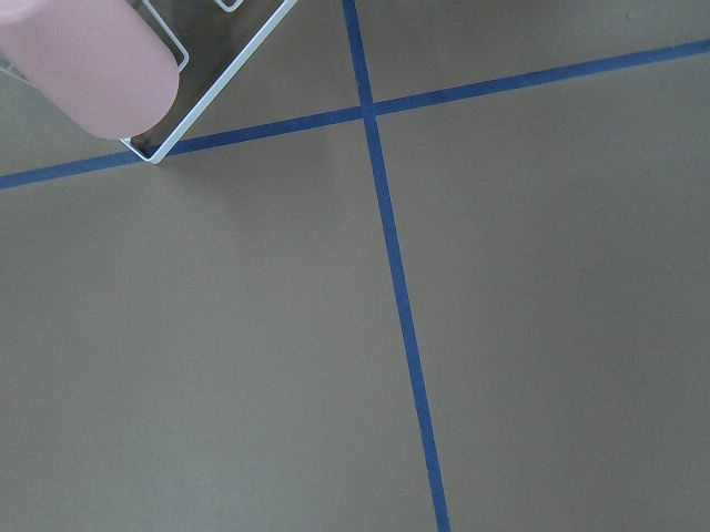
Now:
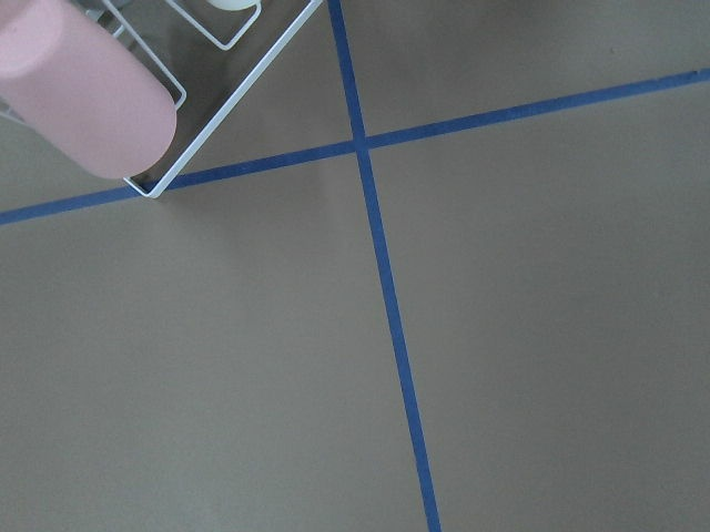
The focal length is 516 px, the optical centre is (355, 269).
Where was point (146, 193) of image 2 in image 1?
[147, 158]
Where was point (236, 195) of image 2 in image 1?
[240, 162]
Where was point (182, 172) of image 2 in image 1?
[184, 137]
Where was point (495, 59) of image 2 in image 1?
[507, 24]
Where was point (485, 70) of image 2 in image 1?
[497, 35]
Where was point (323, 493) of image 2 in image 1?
[325, 466]
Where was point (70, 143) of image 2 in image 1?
[69, 98]
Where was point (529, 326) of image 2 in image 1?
[537, 299]
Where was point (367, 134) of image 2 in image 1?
[375, 100]
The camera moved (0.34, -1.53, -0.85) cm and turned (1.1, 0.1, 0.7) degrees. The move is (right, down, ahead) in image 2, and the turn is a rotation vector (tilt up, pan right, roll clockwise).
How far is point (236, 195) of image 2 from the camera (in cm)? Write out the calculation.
Match in image 1: (240, 162)
Lens distortion: small
Without the rotation = (240, 162) rotated by (-1.1, -0.1, -0.7) degrees = (238, 174)
Shift in y = 174 - 195 = -21 px
Pixels from centre = 174 - 269 = -95 px
Depth = (focal length · move down - pixels from centre · move ahead) / shift = (516 · (-1.53) - (-95) · (-0.85)) / (-21) = (-789.48 - 80.75) / (-21) = -870.23 / (-21) = 41.4 cm
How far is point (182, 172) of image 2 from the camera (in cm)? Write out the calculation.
Match in image 1: (184, 137)
Lens distortion: small
Without the rotation = (184, 137) rotated by (-1.1, -0.1, -0.7) degrees = (182, 150)
Shift in y = 150 - 172 = -22 px
Pixels from centre = 150 - 269 = -119 px
Depth = (focal length · move down - pixels from centre · move ahead) / shift = (516 · (-1.53) - (-119) · (-0.85)) / (-22) = (-789.48 - 101.15) / (-22) = -890.63 / (-22) = 40.5 cm
